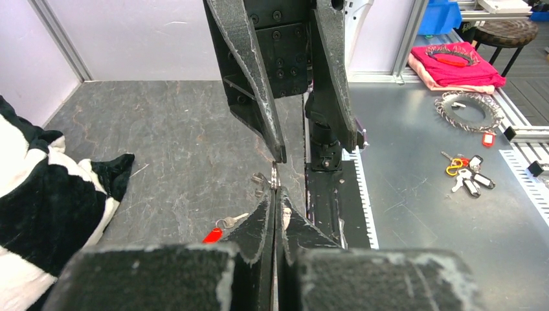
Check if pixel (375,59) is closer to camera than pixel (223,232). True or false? False
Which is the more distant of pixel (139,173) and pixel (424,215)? Pixel (139,173)
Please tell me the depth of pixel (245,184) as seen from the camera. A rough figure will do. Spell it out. Sixty-two centimetres
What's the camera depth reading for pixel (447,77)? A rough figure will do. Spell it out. Eighty-two centimetres
